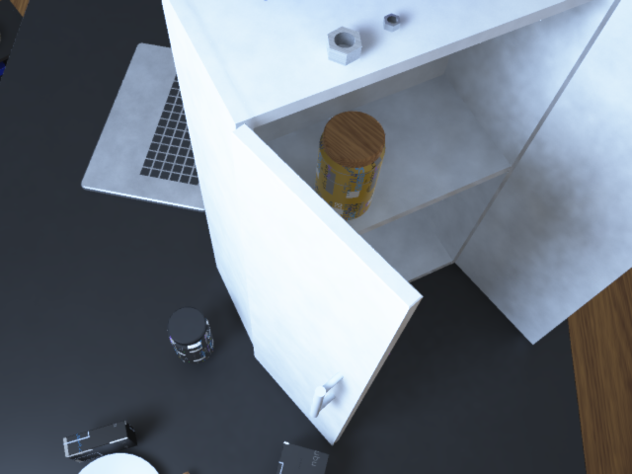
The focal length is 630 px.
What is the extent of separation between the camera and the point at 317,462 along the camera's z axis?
898mm

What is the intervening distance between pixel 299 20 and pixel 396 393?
67.1 centimetres

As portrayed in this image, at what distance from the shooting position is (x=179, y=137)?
3.932 feet

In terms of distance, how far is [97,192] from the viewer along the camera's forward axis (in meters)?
1.147

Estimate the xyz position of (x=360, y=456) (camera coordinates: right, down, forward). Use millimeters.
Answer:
(69, 338, 973)

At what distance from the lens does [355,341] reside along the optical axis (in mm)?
551

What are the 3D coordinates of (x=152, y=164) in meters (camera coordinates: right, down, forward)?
(-0.307, -0.136, 1.169)

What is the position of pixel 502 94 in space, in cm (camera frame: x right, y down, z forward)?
(23.2, -17.8, 79.9)

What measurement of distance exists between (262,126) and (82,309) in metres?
0.487

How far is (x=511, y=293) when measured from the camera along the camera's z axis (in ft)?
3.390

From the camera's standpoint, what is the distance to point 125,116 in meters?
1.215

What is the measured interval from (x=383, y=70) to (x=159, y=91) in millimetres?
836

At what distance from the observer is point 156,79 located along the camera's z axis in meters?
1.258

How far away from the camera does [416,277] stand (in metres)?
1.100

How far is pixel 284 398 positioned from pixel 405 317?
0.611 m

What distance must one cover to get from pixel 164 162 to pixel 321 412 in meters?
0.566

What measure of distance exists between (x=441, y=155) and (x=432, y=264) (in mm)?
311

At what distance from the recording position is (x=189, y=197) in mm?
1143
